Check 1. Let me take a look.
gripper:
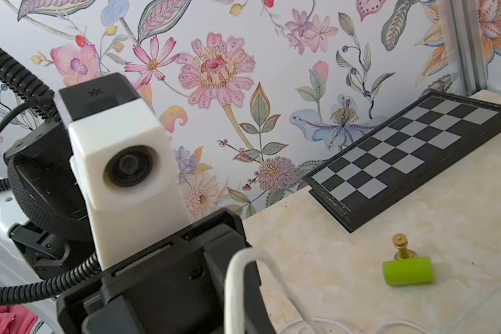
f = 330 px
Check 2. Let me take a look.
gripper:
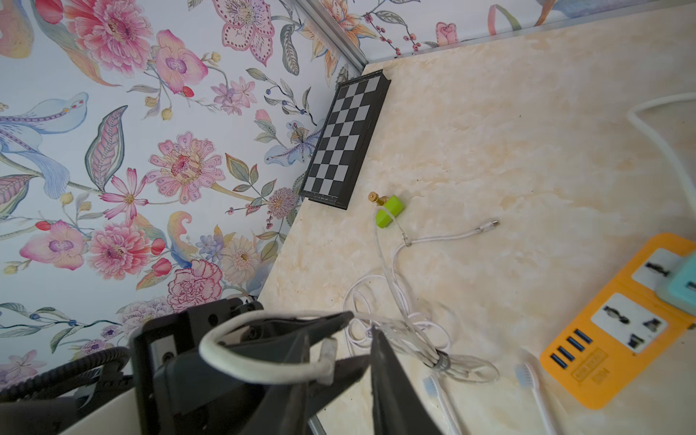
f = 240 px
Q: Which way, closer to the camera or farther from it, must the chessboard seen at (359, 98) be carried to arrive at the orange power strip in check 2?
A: Closer
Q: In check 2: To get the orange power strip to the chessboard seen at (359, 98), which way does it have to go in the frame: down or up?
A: Up
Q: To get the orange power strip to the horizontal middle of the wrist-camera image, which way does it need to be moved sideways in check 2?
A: Left
